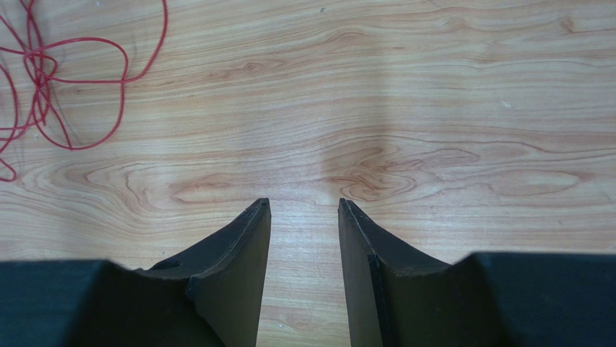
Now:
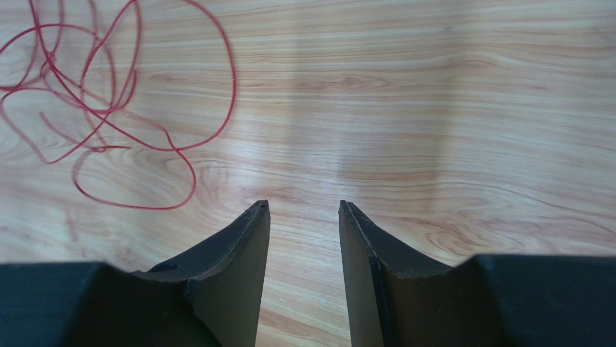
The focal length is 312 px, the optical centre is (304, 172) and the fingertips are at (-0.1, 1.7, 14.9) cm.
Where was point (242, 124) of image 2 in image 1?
[159, 123]
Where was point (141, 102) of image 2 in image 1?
[51, 119]
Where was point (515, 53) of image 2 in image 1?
[376, 23]
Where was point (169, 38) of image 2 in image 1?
[74, 50]
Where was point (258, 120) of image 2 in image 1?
[174, 116]
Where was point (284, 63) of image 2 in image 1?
[190, 59]
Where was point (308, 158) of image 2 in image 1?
[227, 142]
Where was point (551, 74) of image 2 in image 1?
[404, 36]
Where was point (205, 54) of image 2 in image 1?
[113, 61]
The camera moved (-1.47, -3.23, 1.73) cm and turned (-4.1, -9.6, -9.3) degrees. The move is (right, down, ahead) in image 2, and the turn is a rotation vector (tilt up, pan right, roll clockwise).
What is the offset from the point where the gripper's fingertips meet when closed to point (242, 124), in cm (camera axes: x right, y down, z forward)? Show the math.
Match in image 1: (159, 123)
Lens distortion: small
Corrected for the turn = (159, 123) rotated by (4.1, 9.6, 9.3) degrees = (227, 86)
Disparity in y = 86 − 124 = -38 px
Pixels from centre = 86 − 172 = -86 px
Depth = (focal length × move down − pixels from centre × move ahead) / disparity = (312 × (-3.23) − (-86) × 1.73) / (-38) = (-1007.76 − (-148.78)) / (-38) = -858.98 / (-38) = 22.6 cm
Right of the camera = (x − centre x) × depth / focal length = (242 − 304) × 22.6 / 312 = -4.5 cm
Down from the camera = (y − centre y) × depth / focal length = (124 − 172) × 22.6 / 312 = -3.5 cm
Offset = (right, down, depth) − fingertips = (-4.5, -3.5, 22.6) − (-0.1, 1.7, 14.9) = (-4.4, -5.2, 7.7) cm
Between the fingers? no
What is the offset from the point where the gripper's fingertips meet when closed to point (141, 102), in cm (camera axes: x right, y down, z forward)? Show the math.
Match in image 1: (51, 119)
Lens distortion: small
Corrected for the turn = (51, 119) rotated by (4.1, 9.6, 9.3) degrees = (136, 70)
Disparity in y = 70 − 102 = -32 px
Pixels from centre = 70 − 172 = -102 px
Depth = (focal length × move down − pixels from centre × move ahead) / disparity = (312 × (-3.23) − (-102) × 1.73) / (-32) = (-1007.76 − (-176.46)) / (-32) = -831.3 / (-32) = 26.0 cm
Right of the camera = (x − centre x) × depth / focal length = (141 − 304) × 26.0 / 312 = -13.6 cm
Down from the camera = (y − centre y) × depth / focal length = (102 − 172) × 26.0 / 312 = -5.8 cm
Offset = (right, down, depth) − fingertips = (-13.6, -5.8, 26.0) − (-0.1, 1.7, 14.9) = (-13.5, -7.5, 11.1) cm
Between the fingers? no
